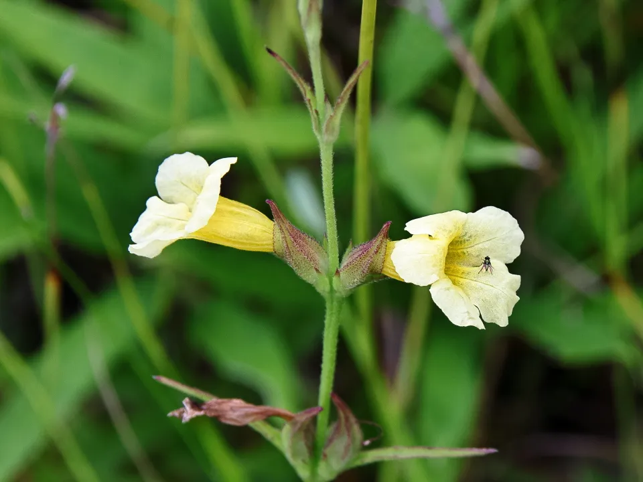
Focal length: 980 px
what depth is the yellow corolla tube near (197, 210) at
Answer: 0.165 meters
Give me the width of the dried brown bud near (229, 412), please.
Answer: 0.005 meters
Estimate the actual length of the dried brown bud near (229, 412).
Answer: 0.022 meters
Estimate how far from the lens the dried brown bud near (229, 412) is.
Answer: 0.174 meters
